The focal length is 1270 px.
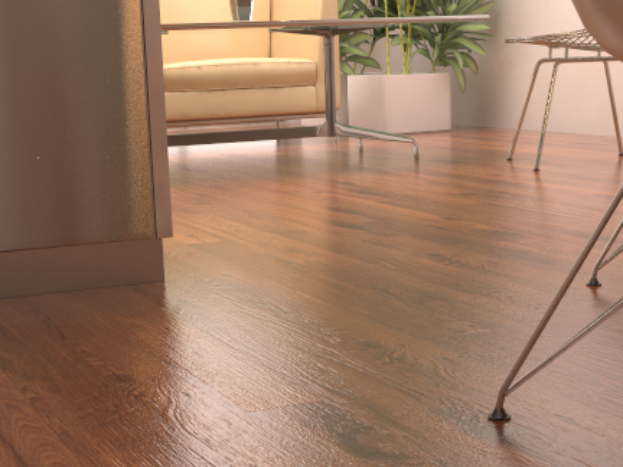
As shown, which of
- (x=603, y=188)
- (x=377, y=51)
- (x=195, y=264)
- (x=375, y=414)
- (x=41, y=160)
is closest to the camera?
(x=375, y=414)

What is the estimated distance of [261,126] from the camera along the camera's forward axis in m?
7.98

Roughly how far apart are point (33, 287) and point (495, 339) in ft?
3.21

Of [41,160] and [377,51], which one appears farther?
[377,51]

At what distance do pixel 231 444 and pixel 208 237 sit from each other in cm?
175

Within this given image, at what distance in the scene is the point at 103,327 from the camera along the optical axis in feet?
7.09

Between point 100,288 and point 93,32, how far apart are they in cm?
50

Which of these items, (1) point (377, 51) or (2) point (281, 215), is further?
(1) point (377, 51)

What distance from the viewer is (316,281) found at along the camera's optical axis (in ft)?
8.29

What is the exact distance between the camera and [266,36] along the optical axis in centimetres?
672

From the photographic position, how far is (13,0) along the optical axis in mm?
2393

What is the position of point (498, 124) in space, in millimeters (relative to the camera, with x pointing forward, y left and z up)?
(6988, -1014, 588)

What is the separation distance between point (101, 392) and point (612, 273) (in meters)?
1.18

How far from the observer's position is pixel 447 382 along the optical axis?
1.73 meters

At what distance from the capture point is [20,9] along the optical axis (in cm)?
240

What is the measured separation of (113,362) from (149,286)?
2.11 ft

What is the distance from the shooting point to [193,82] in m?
5.95

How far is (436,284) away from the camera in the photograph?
245cm

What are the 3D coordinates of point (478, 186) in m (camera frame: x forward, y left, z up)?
(4.13, -0.54, 0.15)

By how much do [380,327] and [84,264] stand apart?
72 cm

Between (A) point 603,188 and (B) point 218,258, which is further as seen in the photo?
(A) point 603,188

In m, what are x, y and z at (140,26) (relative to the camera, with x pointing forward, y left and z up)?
(2.50, 0.33, 0.40)

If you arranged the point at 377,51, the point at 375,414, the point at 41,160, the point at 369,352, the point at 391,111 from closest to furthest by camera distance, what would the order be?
the point at 375,414, the point at 369,352, the point at 41,160, the point at 391,111, the point at 377,51
